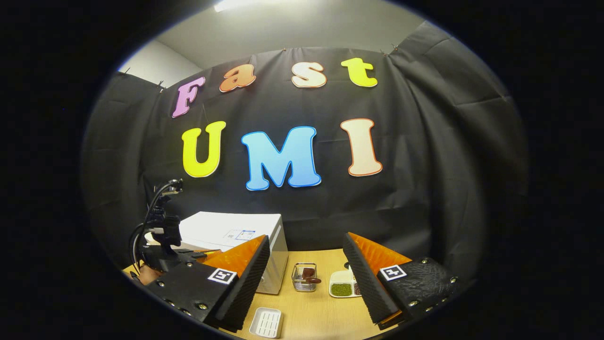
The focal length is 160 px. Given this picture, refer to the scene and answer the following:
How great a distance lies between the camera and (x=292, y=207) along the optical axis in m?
0.65

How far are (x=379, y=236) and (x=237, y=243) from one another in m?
0.64

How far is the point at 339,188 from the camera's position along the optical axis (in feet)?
2.10

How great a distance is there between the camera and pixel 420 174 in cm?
57.4

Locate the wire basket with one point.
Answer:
(305, 278)

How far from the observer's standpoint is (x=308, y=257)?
1.806 ft

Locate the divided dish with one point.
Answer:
(342,288)

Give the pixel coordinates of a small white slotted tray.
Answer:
(266, 322)

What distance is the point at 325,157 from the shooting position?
64.3 centimetres

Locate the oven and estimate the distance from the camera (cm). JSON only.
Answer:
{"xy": [236, 231], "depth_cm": 39.9}

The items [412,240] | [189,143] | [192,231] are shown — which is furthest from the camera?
[189,143]

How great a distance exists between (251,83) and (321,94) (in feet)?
1.24

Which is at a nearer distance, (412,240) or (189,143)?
(412,240)

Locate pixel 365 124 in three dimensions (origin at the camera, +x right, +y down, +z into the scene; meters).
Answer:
(0.292, -0.255, 0.632)

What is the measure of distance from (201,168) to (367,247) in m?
0.78

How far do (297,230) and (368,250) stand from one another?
0.58 m

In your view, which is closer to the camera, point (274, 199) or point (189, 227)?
point (189, 227)

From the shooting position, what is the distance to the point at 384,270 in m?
0.06

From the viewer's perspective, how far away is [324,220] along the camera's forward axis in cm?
63.8

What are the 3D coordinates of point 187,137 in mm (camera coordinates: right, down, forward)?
(-650, -223, 632)

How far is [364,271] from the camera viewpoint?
7.6cm
